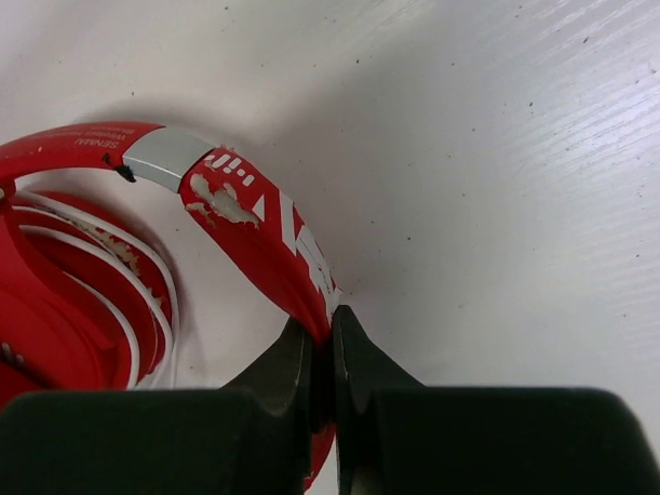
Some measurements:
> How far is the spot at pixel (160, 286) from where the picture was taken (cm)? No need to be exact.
17 centimetres
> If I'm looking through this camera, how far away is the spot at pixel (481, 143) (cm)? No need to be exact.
12 centimetres
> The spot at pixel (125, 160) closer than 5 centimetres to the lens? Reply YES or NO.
NO
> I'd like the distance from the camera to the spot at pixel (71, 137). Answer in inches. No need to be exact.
4 inches
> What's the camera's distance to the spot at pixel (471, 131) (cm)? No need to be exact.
12 centimetres
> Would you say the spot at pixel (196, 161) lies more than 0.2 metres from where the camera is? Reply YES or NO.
NO
